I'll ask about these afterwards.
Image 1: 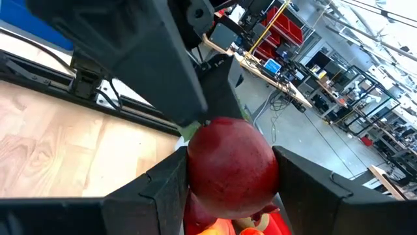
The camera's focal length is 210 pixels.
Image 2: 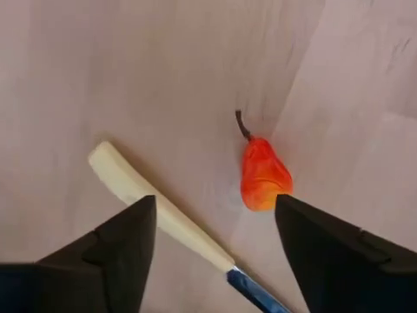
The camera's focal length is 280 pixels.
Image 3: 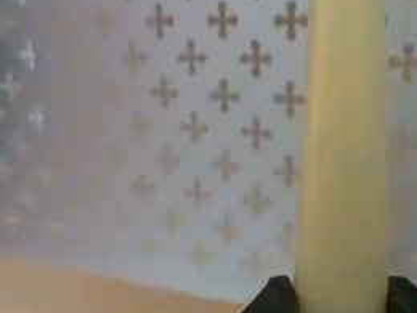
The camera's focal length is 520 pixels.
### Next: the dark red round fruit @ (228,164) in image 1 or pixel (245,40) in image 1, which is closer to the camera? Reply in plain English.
Between the dark red round fruit @ (228,164) in image 1 and pixel (245,40) in image 1, the lens is nearest to the dark red round fruit @ (228,164) in image 1.

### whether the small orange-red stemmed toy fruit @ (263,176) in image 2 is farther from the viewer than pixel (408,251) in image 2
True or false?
True.

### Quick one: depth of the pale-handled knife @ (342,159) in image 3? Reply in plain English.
The distance from the camera to the pale-handled knife @ (342,159) in image 3 is 9.1 cm.

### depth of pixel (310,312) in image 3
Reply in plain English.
The photo places pixel (310,312) in image 3 at a depth of 9.4 cm.

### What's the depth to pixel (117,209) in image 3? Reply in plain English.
The estimated depth of pixel (117,209) in image 3 from the camera is 14.3 cm.

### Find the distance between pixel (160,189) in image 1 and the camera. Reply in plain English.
The photo places pixel (160,189) in image 1 at a depth of 6.2 cm.

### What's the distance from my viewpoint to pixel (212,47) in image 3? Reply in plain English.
The photo places pixel (212,47) in image 3 at a depth of 11.9 cm.

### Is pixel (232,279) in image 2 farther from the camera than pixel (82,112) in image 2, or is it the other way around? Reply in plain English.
Out of pixel (232,279) in image 2 and pixel (82,112) in image 2, the one further from the camera is pixel (232,279) in image 2.

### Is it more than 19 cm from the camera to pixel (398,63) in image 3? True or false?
False.

